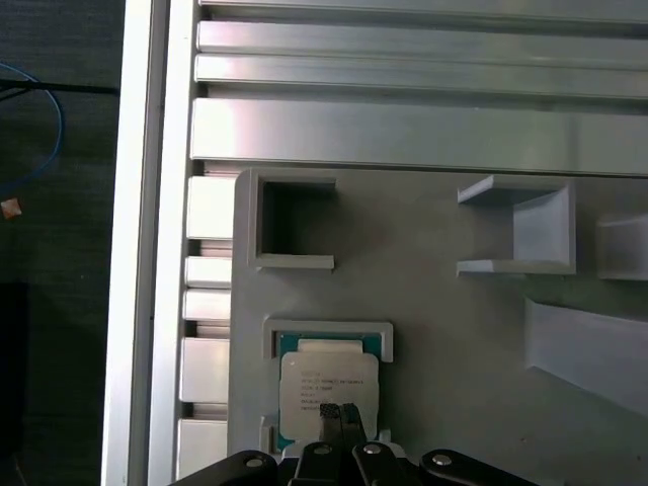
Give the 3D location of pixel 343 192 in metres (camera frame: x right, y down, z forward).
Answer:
(0.009, -0.026, 0.193)

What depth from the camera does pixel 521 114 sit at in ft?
0.657

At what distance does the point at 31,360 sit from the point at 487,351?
4.004ft

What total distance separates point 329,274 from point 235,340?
0.054 meters

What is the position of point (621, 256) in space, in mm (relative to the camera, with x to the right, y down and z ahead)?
(134, 4, 179)

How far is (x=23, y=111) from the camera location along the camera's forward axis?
3.498 feet

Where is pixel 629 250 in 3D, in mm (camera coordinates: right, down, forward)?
(135, 1, 175)

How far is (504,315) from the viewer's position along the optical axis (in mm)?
191

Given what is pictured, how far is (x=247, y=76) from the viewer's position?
201 millimetres

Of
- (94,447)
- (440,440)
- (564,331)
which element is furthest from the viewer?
(94,447)

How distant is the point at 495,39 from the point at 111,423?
10.67 inches

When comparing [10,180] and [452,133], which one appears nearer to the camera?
[452,133]

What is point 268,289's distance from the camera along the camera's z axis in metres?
0.190

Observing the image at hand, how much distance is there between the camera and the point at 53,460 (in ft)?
3.376

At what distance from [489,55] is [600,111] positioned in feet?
0.210

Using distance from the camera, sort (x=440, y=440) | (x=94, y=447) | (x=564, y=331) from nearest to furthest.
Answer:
1. (x=564, y=331)
2. (x=440, y=440)
3. (x=94, y=447)

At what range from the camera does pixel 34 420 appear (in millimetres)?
1032

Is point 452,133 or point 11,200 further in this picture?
point 11,200

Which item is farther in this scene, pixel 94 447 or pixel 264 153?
pixel 94 447

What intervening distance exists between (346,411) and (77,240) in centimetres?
112.5

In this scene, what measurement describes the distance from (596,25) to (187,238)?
234 millimetres

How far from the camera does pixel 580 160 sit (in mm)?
200

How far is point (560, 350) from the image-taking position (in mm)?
167
